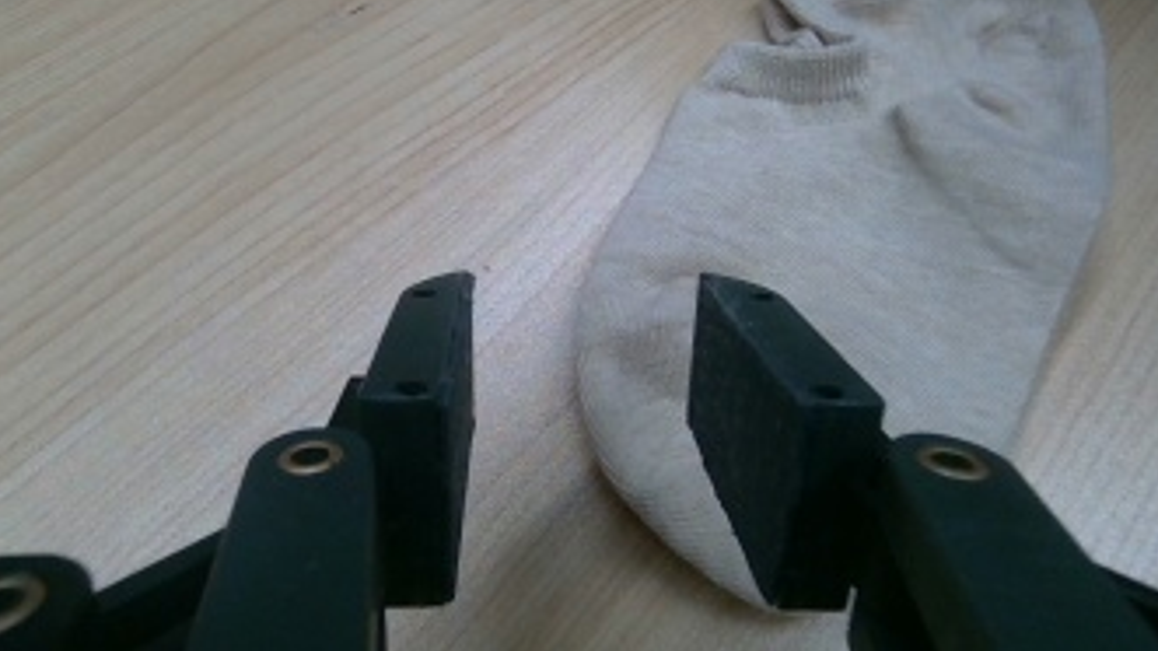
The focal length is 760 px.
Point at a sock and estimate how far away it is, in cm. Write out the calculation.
Location: (872, 180)
Endpoints: (654, 153), (1038, 363)
Size in pixels = sqrt((1038 - 654)^2 + (363 - 153)^2) = 438 px
True size ≈ 8.7 cm
Distance = focal length * true size / size in pixels = 760 * 8.7 / 438 = 15.1 cm
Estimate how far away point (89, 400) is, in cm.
14.7
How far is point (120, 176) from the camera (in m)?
0.177
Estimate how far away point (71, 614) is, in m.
0.055
